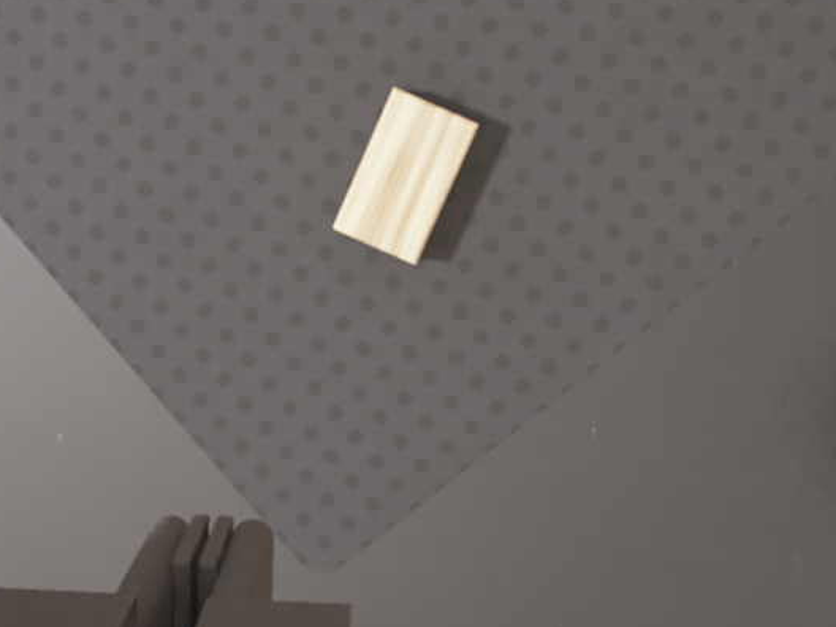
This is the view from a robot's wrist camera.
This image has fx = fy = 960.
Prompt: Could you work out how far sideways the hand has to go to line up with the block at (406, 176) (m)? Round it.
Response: 0.03 m to the right.

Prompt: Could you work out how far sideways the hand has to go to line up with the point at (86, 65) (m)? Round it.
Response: 0.09 m to the left.

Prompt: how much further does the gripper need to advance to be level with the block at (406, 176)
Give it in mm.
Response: 223 mm.

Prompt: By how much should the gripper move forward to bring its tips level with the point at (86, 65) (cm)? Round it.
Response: 25 cm.

